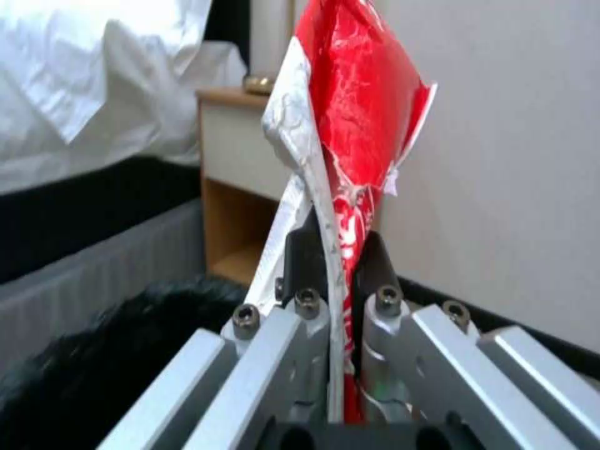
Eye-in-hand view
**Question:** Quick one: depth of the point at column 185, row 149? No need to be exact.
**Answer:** 33 inches

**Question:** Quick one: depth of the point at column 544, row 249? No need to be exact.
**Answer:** 28 inches

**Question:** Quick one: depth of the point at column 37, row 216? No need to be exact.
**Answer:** 23 inches

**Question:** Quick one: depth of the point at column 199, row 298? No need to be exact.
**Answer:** 10 inches

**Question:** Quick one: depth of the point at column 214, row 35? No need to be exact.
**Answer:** 39 inches

